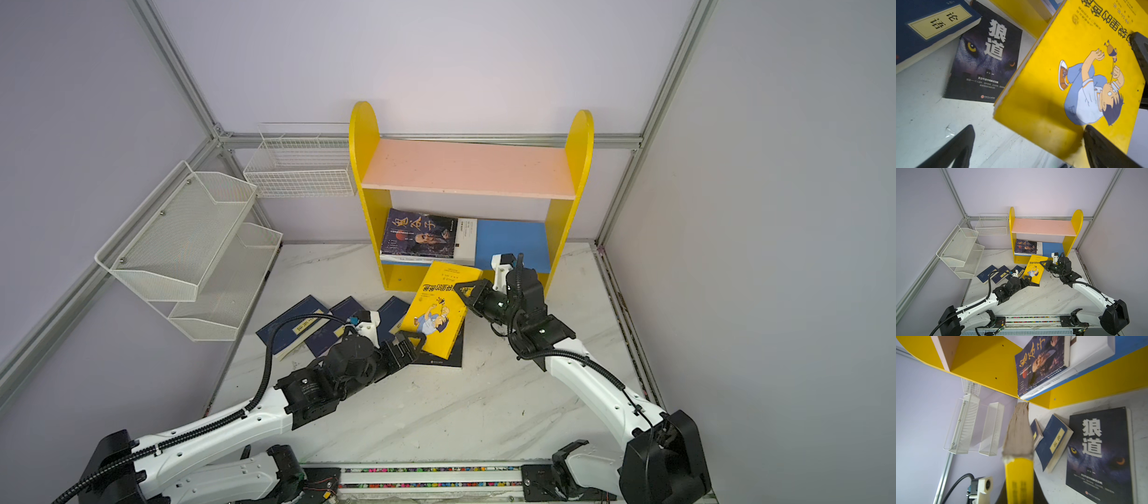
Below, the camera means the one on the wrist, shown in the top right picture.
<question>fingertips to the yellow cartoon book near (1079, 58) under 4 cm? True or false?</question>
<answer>False.</answer>
